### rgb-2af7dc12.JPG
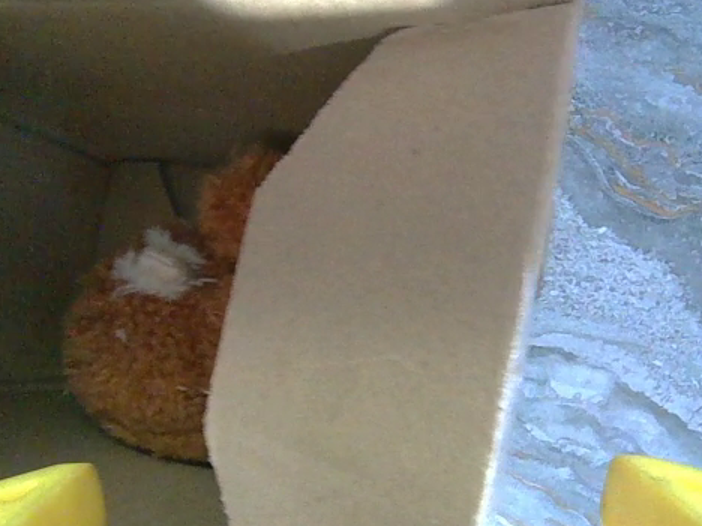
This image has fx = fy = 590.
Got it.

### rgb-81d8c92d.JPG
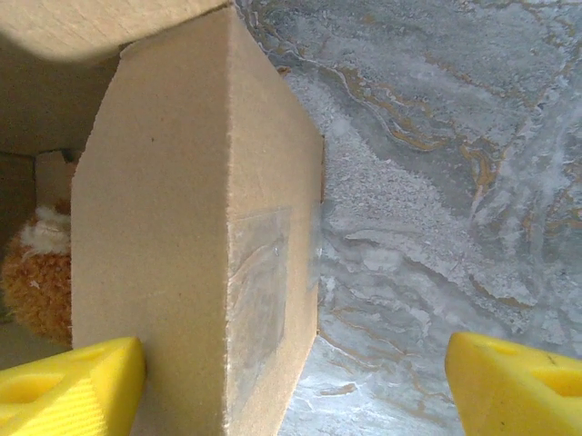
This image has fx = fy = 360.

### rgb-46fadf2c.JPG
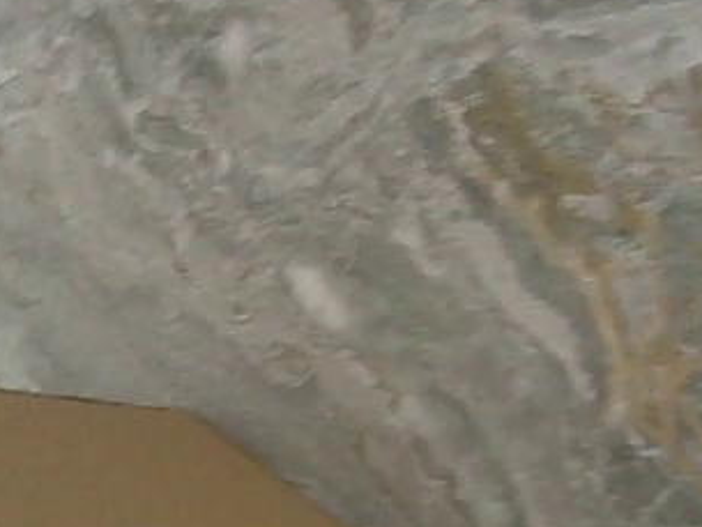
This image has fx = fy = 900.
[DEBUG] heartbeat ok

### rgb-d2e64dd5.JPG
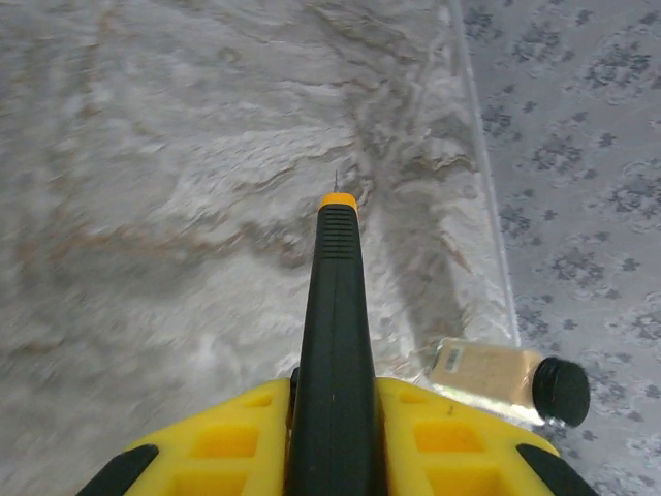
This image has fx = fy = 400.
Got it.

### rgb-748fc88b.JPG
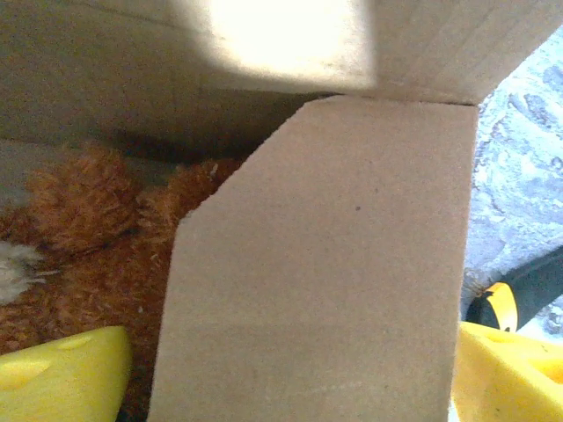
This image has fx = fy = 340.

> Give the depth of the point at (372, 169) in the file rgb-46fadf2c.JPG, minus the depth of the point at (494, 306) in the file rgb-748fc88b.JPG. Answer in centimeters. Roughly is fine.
6
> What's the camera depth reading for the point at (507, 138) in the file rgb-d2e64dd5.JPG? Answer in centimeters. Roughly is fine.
45
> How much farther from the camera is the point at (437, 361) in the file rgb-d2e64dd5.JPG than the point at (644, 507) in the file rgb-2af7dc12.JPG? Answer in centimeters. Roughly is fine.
25
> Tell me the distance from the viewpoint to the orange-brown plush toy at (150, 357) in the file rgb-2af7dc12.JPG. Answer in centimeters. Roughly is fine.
19
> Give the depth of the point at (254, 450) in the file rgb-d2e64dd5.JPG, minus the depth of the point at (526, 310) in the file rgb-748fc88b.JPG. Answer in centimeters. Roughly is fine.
-20
